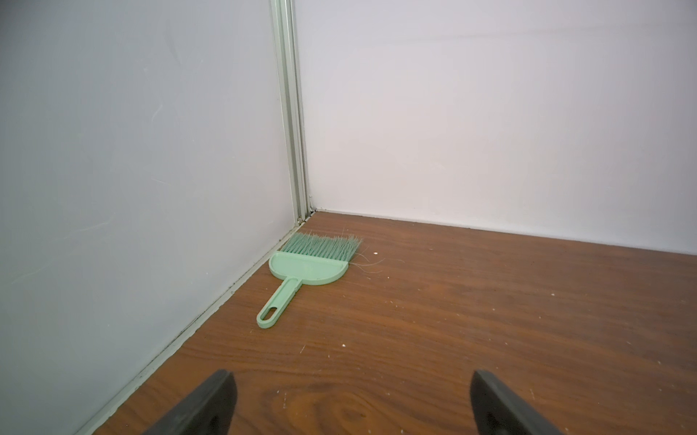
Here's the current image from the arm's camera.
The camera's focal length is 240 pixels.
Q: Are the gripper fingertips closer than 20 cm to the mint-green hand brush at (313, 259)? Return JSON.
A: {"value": false}
